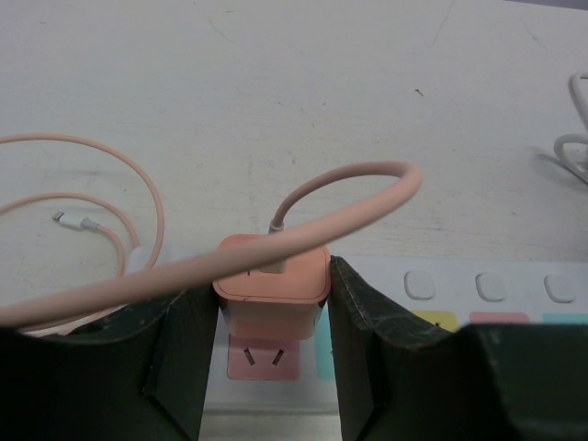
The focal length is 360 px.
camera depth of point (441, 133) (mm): 298
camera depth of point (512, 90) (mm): 335
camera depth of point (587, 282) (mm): 207
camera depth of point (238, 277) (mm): 128
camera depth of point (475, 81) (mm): 336
